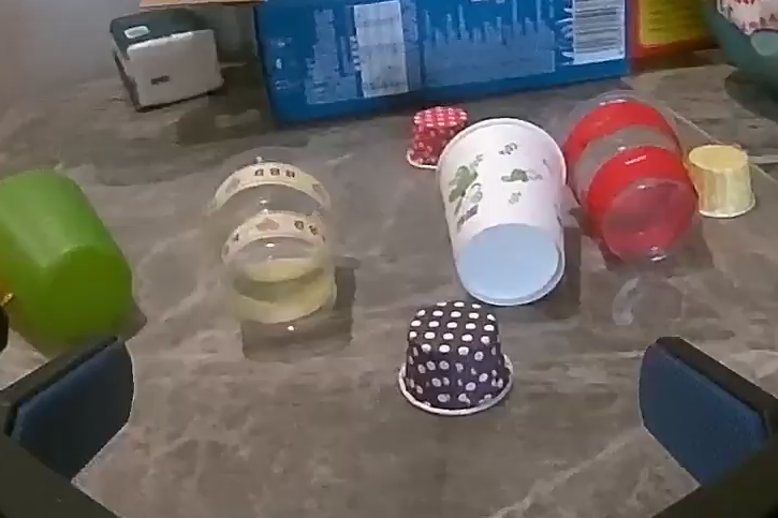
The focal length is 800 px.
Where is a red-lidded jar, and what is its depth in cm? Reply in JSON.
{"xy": [632, 186], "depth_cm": 38.0}
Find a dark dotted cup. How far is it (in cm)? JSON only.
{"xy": [453, 365], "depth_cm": 31.1}
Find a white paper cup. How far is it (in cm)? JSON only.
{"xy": [501, 171], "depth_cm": 38.3}
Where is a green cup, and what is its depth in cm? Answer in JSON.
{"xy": [42, 239], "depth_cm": 37.0}
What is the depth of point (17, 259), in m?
0.372
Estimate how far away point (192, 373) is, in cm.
35.5
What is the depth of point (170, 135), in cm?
64.1
